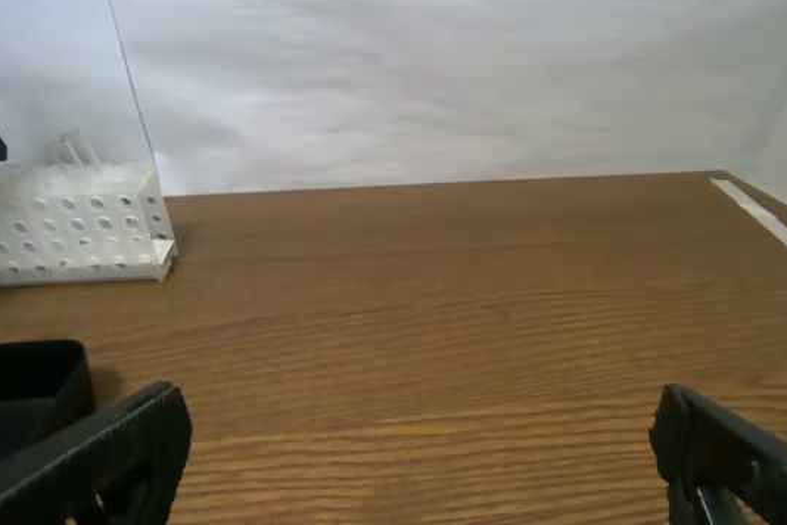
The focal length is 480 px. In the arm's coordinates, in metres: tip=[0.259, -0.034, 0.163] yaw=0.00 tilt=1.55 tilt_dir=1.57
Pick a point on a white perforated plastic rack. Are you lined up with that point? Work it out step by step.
White perforated plastic rack: at (65, 221)
Going straight down, the gripper lands: below the picture
Offset right in the picture ≈ -0.307 m
Offset up in the picture ≈ 0.296 m
Picture right, in the arm's axes = (cos(yaw), sin(yaw)) = (cos(0.00), sin(0.00)) = (1.000, 0.000)
Picture up, in the arm's axes = (-sin(yaw), cos(yaw)) = (0.000, 1.000)
Move = offset right * picture right + offset up * picture up = -0.307 * (1.000, 0.000) + 0.296 * (0.000, 1.000) = (-0.307, 0.296) m
New position = tip + move = (0.259, -0.034) + (-0.307, 0.296) = (-0.048, 0.262) m
Distance to move = sqrt((-0.307)^2 + 0.296^2) = 0.426 m
Lined up (within 0.02 m)? 0.426 >= 0.02, so no
